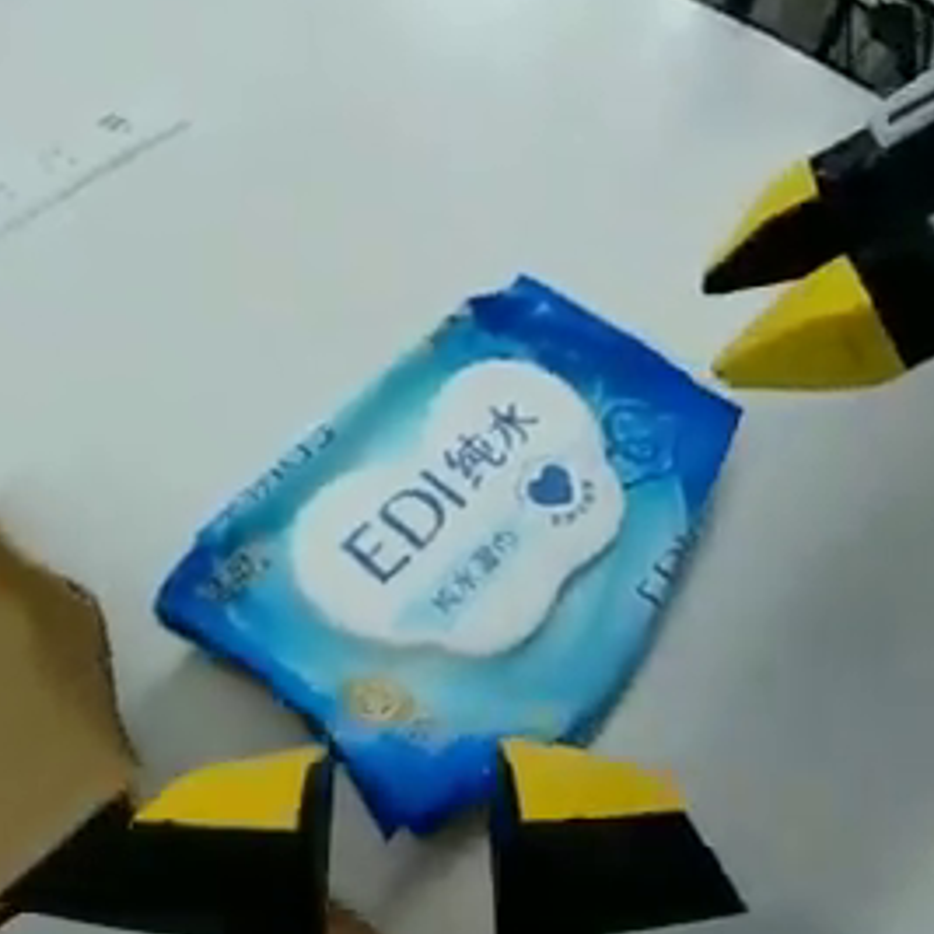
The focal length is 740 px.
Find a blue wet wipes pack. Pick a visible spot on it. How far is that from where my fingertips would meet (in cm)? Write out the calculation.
Where the fingertips would meet: at (397, 705), depth ≈ 12.4 cm
Blue wet wipes pack: at (449, 568), depth ≈ 20.4 cm
Forward = object depth - fingertip depth = 20.4 - 12.4 = 8.0 cm
Right of the fingertips ≈ 1.3 cm
Down from the fingertips ≈ -0.9 cm
Straight-line distance = sqrt(forward^2 + right^2 + down^2) = sqrt(8.0^2 + 1.3^2 + (-0.9)^2) = 8.2 cm
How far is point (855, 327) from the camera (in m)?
0.14
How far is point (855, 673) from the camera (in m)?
0.23
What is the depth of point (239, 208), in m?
0.34
